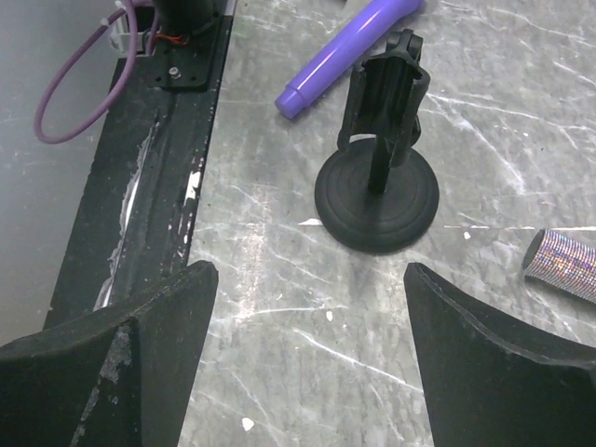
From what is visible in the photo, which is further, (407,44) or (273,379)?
(273,379)

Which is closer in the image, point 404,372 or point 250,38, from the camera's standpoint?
point 404,372

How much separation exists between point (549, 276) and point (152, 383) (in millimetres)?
318

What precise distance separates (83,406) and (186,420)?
0.952 ft

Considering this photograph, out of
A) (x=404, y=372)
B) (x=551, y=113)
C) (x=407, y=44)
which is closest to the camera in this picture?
(x=407, y=44)

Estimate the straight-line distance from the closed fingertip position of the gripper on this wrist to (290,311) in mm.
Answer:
211

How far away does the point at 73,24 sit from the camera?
1.721 ft

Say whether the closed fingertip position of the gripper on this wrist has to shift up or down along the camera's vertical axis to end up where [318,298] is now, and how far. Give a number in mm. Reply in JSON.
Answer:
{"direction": "down", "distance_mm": 47}

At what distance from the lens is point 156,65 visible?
469 millimetres

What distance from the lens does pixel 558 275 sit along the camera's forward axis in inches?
12.07

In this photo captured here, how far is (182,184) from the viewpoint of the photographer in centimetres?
41.4

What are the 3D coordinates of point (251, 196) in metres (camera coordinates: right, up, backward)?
(-0.044, 0.027, -0.400)

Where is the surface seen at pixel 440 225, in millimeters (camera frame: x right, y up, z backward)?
(132, -2, -363)

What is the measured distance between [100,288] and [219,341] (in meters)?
0.123

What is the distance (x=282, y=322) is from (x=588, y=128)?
35.2 cm

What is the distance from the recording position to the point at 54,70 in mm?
496

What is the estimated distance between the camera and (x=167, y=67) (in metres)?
0.465

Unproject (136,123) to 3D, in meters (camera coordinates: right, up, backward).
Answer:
(-0.175, 0.109, -0.448)

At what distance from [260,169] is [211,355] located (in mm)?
182

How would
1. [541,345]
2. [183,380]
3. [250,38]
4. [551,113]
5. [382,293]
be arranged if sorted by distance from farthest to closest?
[250,38], [551,113], [382,293], [183,380], [541,345]

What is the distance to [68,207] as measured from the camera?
0.417 meters

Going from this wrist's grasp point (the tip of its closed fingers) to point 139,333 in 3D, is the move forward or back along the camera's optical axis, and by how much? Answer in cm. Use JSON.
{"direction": "back", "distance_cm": 5.7}

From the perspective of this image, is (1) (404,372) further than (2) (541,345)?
Yes

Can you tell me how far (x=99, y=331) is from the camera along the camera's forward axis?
0.278 ft

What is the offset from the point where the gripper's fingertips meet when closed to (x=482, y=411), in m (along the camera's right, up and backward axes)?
(0.032, -0.018, 0.074)

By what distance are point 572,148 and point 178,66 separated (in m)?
0.425

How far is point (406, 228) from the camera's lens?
1.163 feet
